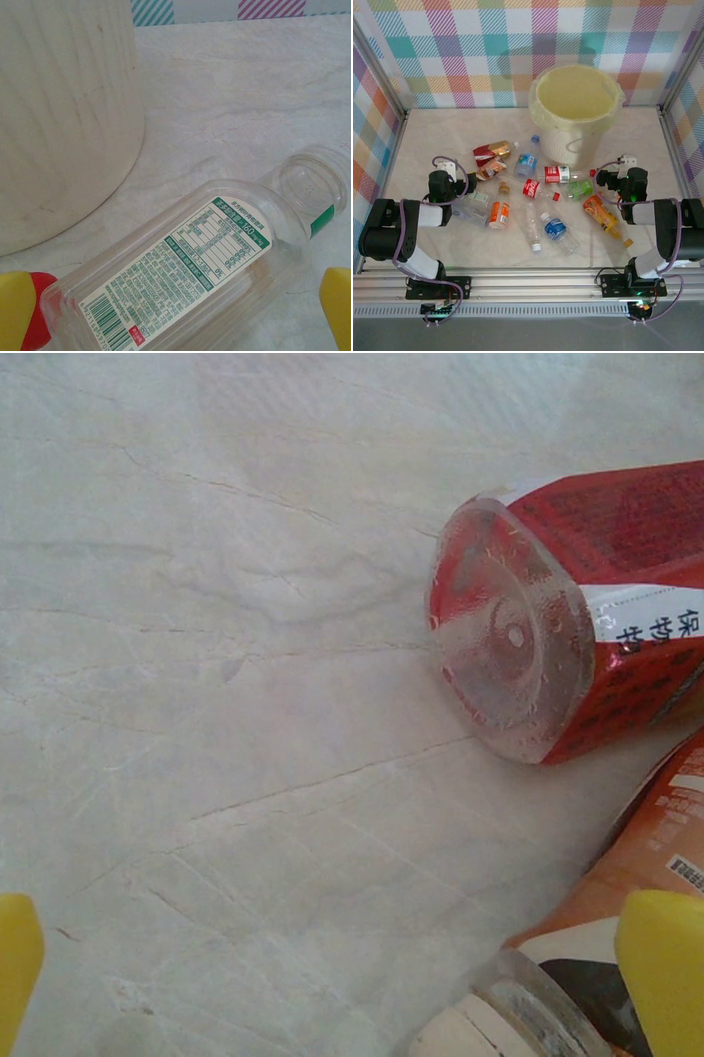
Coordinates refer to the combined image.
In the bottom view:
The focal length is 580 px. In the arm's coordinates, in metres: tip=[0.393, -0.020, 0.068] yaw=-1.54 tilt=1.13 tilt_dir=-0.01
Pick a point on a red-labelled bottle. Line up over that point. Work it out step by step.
Red-labelled bottle: pixel (625, 617)
Where the gripper would land: (308, 994)
Error right in the image: about 0.064 m
Error up in the image: about 0.062 m
Image right, in the arm's axes = (cos(yaw), sin(yaw)) = (cos(-1.54), sin(-1.54)) = (0.031, -1.000)
Image up, in the arm's axes = (-sin(yaw), cos(yaw)) = (1.000, 0.031)
Move = error right * image right + error up * image up = 0.064 * (0.031, -1.000) + 0.062 * (1.000, 0.031) = (0.064, -0.062) m
New position = tip + move = (0.393, -0.020) + (0.064, -0.062) = (0.457, -0.082) m
Distance to move = sqrt(0.064^2 + (-0.062)^2) = 0.089 m
Lined up before moving (within 0.02 m)? 0.089 >= 0.02, so no
